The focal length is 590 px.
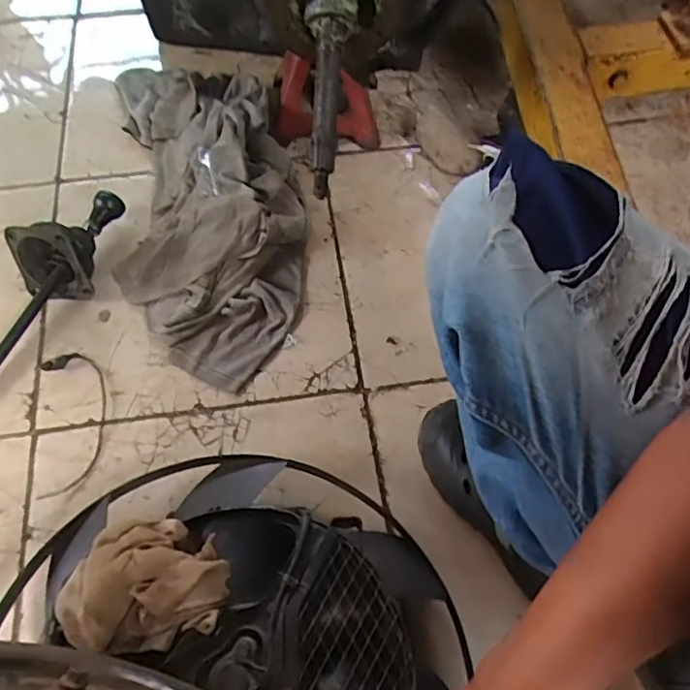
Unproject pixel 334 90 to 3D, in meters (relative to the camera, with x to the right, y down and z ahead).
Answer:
(-0.011, -0.270, 0.622)

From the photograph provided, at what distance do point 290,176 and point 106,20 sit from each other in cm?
46.0

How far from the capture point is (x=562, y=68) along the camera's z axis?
2.457 ft

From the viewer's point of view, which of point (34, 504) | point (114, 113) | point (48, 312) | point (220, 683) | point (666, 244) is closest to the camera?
point (666, 244)

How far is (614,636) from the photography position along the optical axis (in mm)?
303

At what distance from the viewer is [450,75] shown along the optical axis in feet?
3.246

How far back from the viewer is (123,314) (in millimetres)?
772

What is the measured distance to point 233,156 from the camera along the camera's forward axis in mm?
816

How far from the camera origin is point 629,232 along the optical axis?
350 mm

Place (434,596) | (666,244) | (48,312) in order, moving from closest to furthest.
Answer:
(666,244), (434,596), (48,312)

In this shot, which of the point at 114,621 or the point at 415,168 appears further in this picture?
the point at 415,168

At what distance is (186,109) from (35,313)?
0.368 meters

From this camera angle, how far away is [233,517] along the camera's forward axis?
573 millimetres

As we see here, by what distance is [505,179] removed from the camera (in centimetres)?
34.4

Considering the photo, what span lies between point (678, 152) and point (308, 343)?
0.629 m

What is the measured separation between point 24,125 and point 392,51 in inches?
23.27

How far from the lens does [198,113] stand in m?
0.858

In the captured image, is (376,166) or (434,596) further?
(376,166)

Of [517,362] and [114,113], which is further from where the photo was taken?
[114,113]

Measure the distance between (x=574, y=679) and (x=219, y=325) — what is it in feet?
1.862

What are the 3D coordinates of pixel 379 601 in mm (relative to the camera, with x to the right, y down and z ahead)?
(31, 230, 526)

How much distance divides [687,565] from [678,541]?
1.3 centimetres

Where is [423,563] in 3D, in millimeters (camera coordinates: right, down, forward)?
(82, 226, 607)
